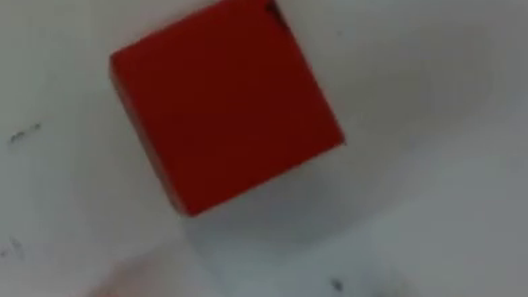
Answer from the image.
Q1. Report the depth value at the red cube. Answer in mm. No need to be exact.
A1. About 221 millimeters.

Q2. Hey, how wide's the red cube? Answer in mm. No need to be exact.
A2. That'd be about 50 millimeters.

